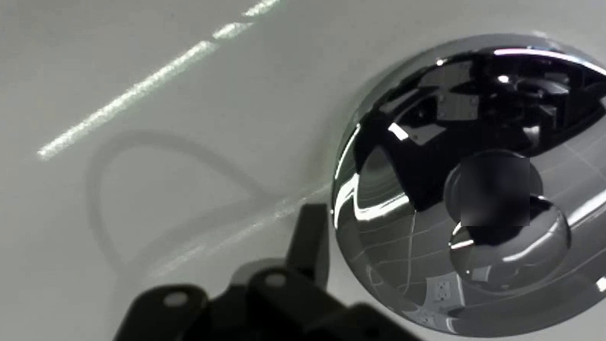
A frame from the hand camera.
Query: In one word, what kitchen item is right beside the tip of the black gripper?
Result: Lid
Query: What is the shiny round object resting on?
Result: It is resting on a pale, smooth, glossy surface.
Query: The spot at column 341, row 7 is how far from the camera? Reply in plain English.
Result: Around 0.195 m.
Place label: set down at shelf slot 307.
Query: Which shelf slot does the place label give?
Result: The place label gives shelf slot 307.
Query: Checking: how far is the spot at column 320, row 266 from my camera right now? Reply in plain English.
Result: Approximately 0.136 m.
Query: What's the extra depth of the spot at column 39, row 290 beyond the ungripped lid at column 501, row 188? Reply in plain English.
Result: The gap is 0.070 m.
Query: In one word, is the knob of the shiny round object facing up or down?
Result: Up
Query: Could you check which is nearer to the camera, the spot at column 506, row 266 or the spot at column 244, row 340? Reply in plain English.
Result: The spot at column 244, row 340, by the look of it.
